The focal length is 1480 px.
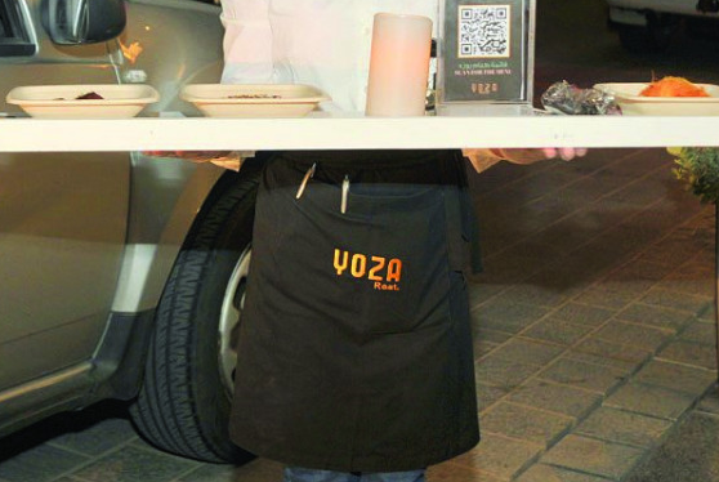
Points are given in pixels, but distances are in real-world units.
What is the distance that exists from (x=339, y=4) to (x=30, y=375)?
1.45 meters

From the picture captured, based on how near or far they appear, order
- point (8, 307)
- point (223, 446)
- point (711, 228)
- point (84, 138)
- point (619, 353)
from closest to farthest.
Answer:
1. point (84, 138)
2. point (8, 307)
3. point (223, 446)
4. point (619, 353)
5. point (711, 228)

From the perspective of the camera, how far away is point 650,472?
14.8 feet

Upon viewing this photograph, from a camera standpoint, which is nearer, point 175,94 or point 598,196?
point 175,94

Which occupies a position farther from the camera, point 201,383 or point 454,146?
point 201,383

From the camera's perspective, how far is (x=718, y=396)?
5.19 metres

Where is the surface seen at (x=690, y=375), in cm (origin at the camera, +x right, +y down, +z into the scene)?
(120, 49, 541)

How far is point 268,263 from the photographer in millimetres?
2878

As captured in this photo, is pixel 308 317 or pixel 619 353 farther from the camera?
pixel 619 353

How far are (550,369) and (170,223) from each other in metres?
1.90

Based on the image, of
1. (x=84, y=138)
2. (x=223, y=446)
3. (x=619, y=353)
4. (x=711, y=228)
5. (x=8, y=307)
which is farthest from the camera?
(x=711, y=228)

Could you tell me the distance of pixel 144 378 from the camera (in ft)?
13.8

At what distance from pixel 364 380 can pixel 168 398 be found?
147 cm

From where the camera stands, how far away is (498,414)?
496 cm

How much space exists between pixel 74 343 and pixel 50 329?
0.13 metres

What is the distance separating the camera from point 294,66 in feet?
9.61

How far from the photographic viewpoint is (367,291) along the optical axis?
2790 millimetres

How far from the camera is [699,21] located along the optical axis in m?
16.6

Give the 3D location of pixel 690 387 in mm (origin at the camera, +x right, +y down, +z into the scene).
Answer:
(1169, 515, 5286)

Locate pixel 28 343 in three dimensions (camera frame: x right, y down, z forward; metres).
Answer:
(-0.82, 0.25, 3.71)

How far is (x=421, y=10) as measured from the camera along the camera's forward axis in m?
2.88

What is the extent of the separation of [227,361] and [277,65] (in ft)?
4.97

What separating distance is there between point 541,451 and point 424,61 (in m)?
2.39
